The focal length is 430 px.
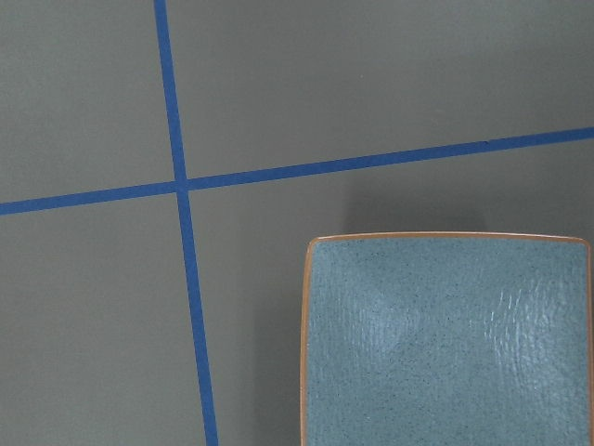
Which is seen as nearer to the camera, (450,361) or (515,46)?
(450,361)

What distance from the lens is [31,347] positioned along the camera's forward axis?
36.9cm

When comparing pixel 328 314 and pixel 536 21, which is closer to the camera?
pixel 328 314

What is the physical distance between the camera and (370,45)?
38.4 centimetres

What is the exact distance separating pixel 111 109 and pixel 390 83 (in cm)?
24.6

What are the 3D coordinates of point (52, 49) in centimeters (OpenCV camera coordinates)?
(-21.6, -15.5, 37.9)

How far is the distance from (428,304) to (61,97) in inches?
13.94

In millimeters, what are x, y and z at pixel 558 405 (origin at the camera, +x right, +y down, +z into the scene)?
(190, 131, 311)

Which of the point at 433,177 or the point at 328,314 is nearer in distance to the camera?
the point at 328,314

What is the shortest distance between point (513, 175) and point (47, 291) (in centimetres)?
41.9

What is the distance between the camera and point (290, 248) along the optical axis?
1.229 feet

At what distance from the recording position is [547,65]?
38.5 cm

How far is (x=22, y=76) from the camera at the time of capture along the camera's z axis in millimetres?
378

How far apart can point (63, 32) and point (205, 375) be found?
327mm

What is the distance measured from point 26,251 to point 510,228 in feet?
1.383

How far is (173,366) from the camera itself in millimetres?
370

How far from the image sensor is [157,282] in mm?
373

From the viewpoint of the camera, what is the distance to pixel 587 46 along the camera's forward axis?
0.387 metres

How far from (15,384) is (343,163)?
341mm

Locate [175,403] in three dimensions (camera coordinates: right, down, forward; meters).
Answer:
(-0.104, 0.153, 0.369)

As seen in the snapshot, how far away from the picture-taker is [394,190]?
37.8cm
